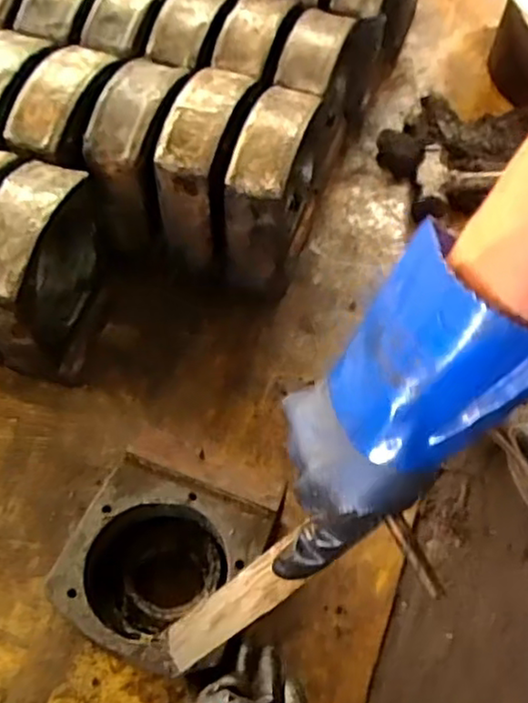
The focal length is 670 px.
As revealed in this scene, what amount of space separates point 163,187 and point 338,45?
27.4cm

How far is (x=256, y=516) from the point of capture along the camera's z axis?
57.6 cm

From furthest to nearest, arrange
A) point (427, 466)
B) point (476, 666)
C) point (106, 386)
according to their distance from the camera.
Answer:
1. point (106, 386)
2. point (476, 666)
3. point (427, 466)

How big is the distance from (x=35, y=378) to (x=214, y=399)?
205 millimetres

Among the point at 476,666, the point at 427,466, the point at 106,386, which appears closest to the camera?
the point at 427,466

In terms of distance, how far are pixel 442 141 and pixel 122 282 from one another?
48.8cm

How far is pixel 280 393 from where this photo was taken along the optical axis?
74.1 centimetres

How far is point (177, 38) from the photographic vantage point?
79.7 centimetres

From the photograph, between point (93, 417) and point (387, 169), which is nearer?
point (93, 417)

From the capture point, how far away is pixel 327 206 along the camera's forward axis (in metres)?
0.900

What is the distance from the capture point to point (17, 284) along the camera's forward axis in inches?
23.73

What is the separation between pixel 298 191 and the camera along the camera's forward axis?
0.824 metres

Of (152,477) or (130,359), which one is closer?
(152,477)

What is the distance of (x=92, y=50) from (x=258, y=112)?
22.0 centimetres

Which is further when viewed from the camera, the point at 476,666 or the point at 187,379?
the point at 187,379

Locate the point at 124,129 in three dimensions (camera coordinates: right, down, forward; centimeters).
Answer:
(-14.3, -22.7, 71.2)

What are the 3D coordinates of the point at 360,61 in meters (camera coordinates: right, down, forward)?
(0.136, -0.407, 0.966)

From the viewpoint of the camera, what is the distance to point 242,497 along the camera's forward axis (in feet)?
1.918

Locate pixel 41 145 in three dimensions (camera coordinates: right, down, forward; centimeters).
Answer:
(-22.7, -20.9, 71.3)

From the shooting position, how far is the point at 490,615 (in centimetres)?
61.4

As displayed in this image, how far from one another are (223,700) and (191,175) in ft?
1.622

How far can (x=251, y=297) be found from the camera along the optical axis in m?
0.814

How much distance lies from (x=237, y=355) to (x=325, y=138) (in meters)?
0.341
